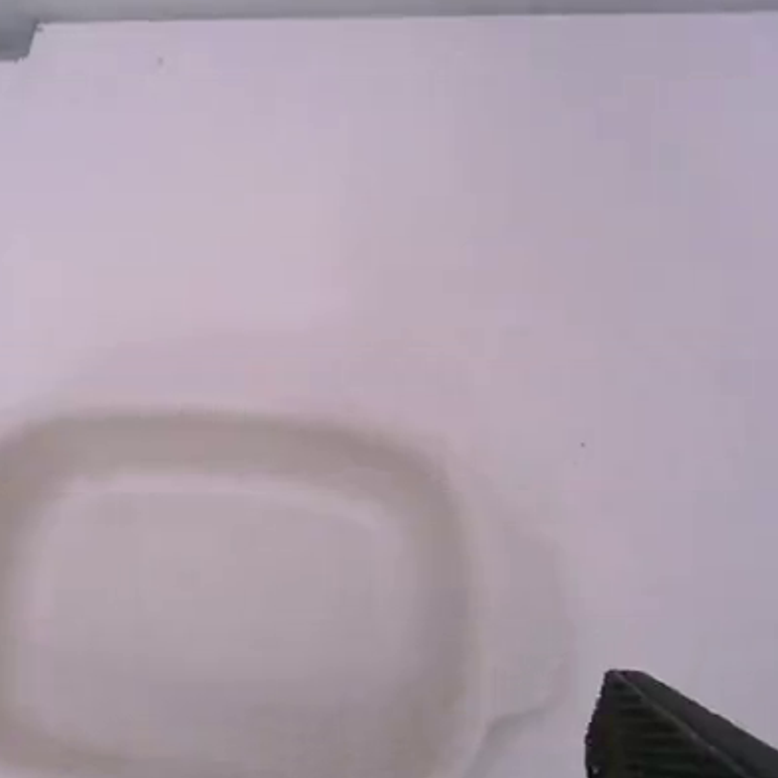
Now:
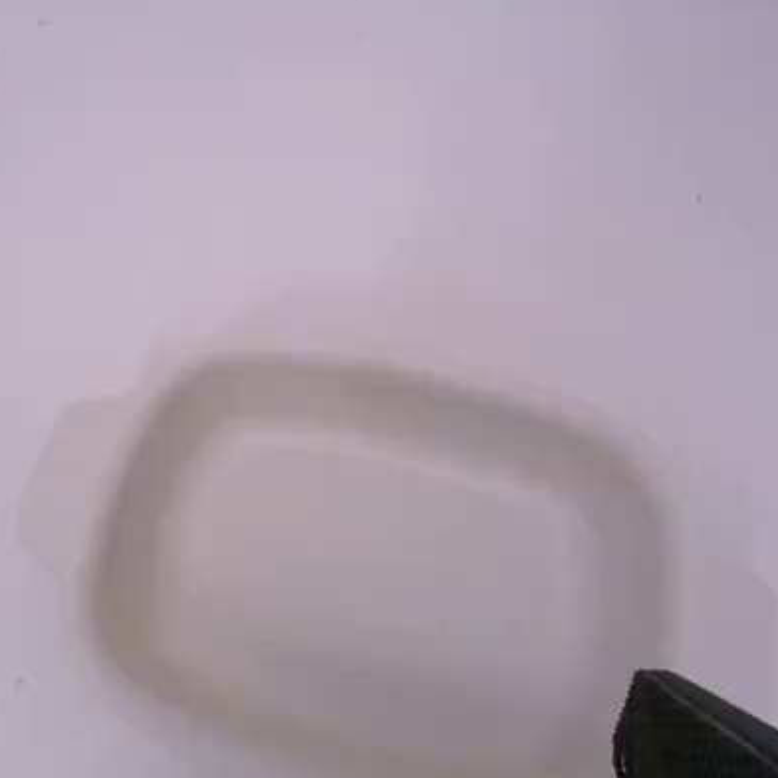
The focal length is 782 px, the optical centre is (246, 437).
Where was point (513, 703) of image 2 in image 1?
[356, 704]
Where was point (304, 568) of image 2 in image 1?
[147, 608]
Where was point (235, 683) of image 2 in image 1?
[90, 731]
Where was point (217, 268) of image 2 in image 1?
[42, 339]
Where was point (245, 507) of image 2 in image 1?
[85, 559]
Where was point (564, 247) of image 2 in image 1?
[360, 273]
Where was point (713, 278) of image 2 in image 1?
[495, 283]
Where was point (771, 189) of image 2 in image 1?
[536, 197]
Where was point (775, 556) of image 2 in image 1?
[579, 525]
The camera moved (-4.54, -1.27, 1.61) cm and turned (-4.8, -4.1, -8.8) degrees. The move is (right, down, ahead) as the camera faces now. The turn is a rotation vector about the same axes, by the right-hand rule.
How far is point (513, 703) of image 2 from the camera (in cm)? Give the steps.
Same point in image 1: (356, 704)
Lens distortion: small
Corrected for the turn = (356, 704) rotated by (4.8, 4.1, 8.8) degrees = (373, 653)
Disparity in x = 373 − 513 = -140 px
Pixels from centre = 373 − 246 = 127 px
Depth = (focal length × move right − pixels from centre × move ahead) / disparity = (782 × (-4.54) − 127 × 1.61) / (-140) = (-3550.28 − 204.47) / (-140) = -3754.75 / (-140) = 26.8 cm
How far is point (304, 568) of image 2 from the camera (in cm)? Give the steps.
Same point in image 1: (147, 608)
Lens distortion: small
Corrected for the turn = (147, 608) rotated by (4.8, 4.1, 8.8) degrees = (185, 527)
Disparity in x = 185 − 304 = -119 px
Pixels from centre = 185 − 246 = -61 px
Depth = (focal length × move right − pixels from centre × move ahead) / disparity = (782 × (-4.54) − (-61) × 1.61) / (-119) = (-3550.28 − (-98.21)) / (-119) = -3452.07 / (-119) = 29.0 cm
